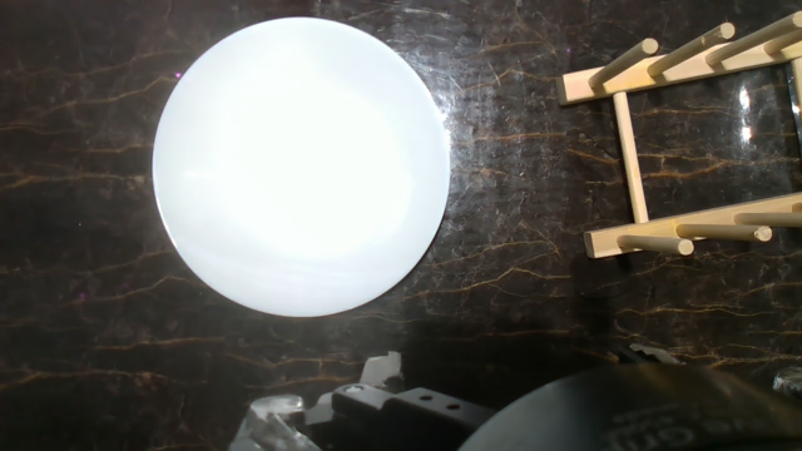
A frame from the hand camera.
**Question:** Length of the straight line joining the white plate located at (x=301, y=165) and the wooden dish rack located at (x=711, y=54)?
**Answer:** 300 mm.

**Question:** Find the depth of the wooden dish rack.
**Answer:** 397 mm.

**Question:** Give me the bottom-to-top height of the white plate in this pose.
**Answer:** 31 mm.

